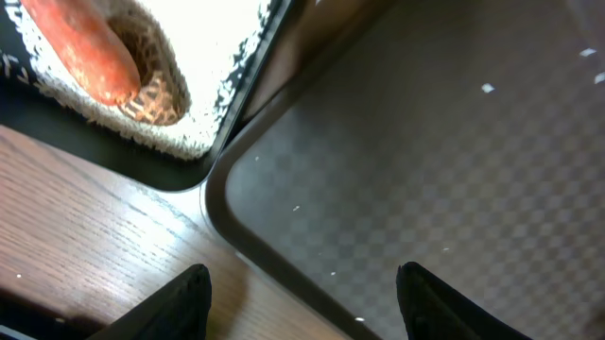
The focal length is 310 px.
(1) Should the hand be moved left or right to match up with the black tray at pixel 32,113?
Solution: left
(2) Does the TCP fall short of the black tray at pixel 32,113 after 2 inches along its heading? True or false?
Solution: true
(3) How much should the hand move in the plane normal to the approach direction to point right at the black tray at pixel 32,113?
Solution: left by 6.2 inches, then up by 1.0 inches
